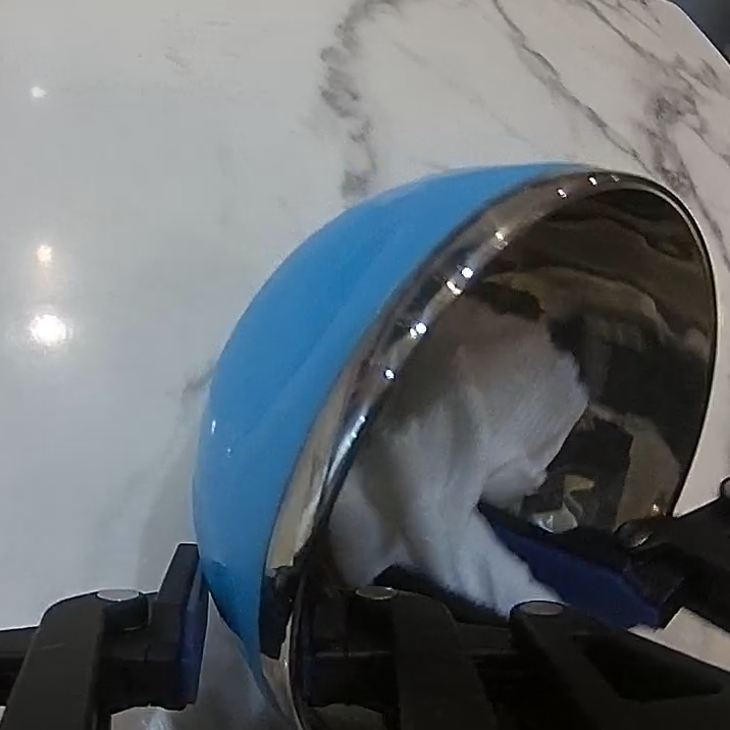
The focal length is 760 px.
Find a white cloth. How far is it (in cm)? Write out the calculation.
Pixel: (477, 418)
Endpoints: (437, 581), (487, 308)
Apparent size = sqrt((487 - 437)^2 + (581 - 308)^2) = 278 px
True size ≈ 5.9 cm
Depth = focal length * true size / apparent size = 760 * 5.9 / 278 = 16.1 cm
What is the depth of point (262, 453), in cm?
10.2
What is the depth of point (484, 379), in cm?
15.7
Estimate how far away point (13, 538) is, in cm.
17.8
